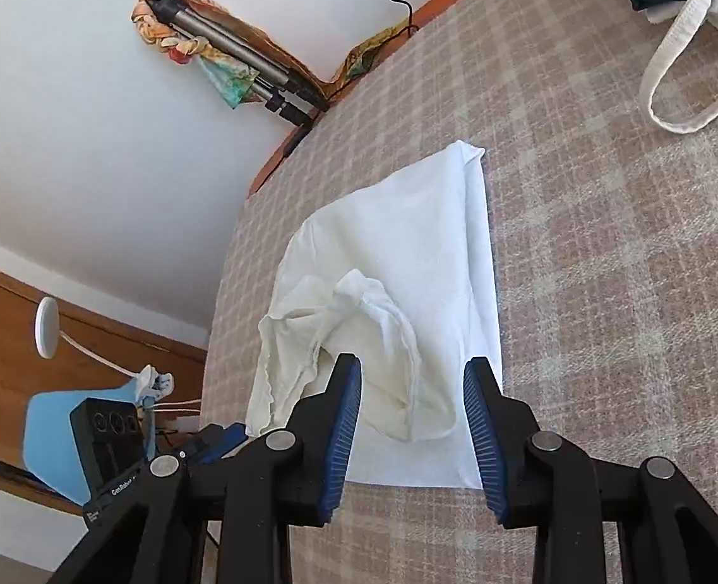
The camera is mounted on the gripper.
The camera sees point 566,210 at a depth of 16.8 cm.
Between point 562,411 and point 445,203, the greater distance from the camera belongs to point 445,203.
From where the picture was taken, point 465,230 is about 21.1 cm away.
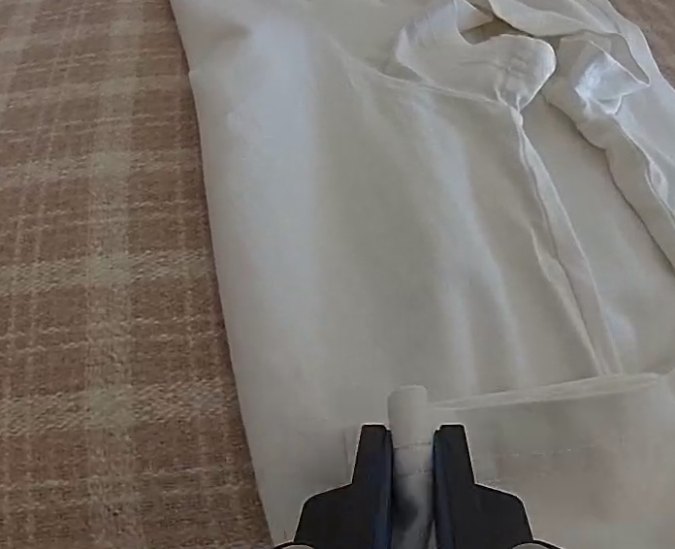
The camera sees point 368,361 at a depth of 14.1 cm.
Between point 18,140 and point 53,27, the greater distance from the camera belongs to point 53,27.
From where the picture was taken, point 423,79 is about 19.6 cm away.
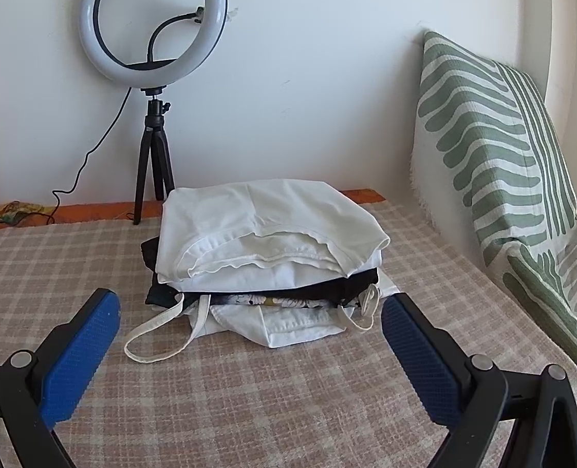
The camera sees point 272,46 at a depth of 50.8 cm.
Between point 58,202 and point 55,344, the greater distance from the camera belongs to point 58,202.
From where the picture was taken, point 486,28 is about 64.6 cm away.
